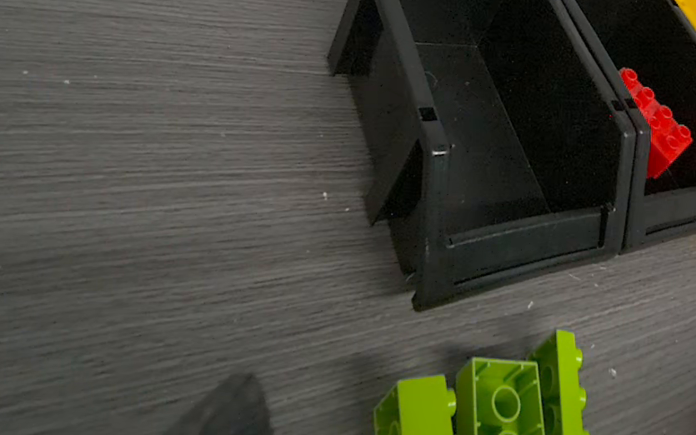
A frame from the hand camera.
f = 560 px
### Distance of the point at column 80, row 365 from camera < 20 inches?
yes

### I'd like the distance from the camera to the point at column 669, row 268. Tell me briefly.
I'd estimate 13.0 inches.

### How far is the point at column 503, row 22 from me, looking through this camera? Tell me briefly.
Looks like 13.5 inches.

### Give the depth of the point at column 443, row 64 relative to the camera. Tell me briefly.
Looks like 14.2 inches.

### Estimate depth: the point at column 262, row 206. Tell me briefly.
About 11.3 inches.

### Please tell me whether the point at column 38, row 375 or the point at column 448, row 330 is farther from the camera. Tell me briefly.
The point at column 448, row 330 sits farther back.

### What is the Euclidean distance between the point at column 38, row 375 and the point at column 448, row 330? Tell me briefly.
Around 5.8 inches, point to point.

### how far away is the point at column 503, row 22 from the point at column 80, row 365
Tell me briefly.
About 10.3 inches.

